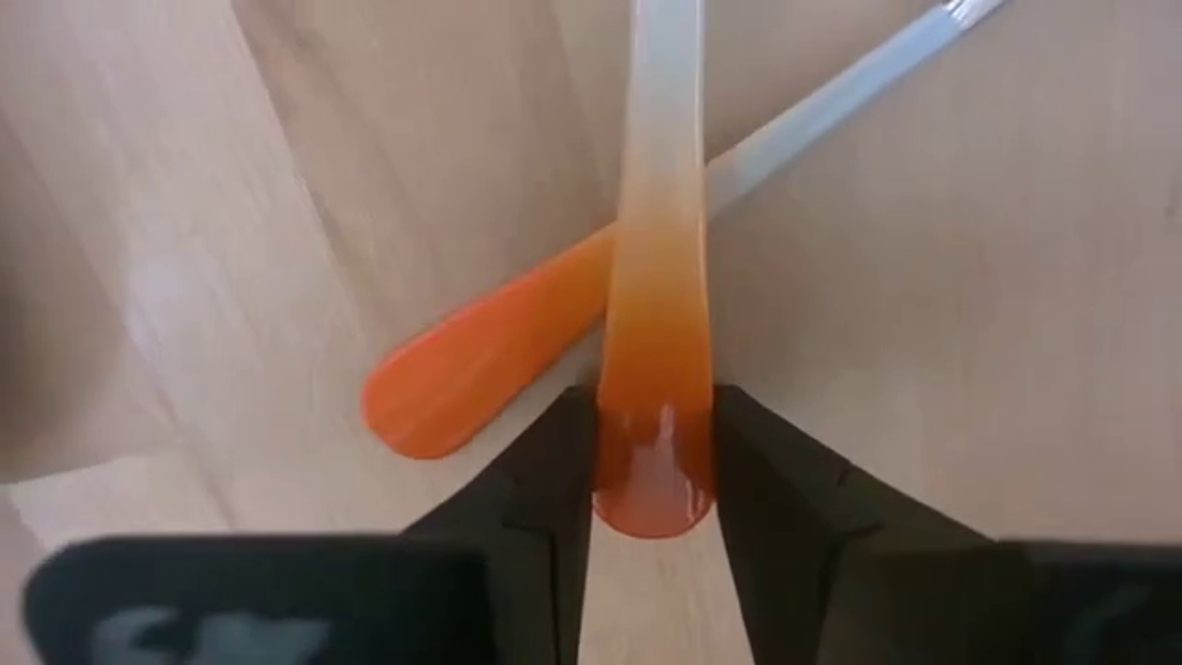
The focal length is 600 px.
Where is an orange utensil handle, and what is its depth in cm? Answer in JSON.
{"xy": [440, 386], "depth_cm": 10.3}
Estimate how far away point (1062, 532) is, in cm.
11.2
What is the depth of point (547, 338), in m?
0.10
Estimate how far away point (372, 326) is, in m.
0.11
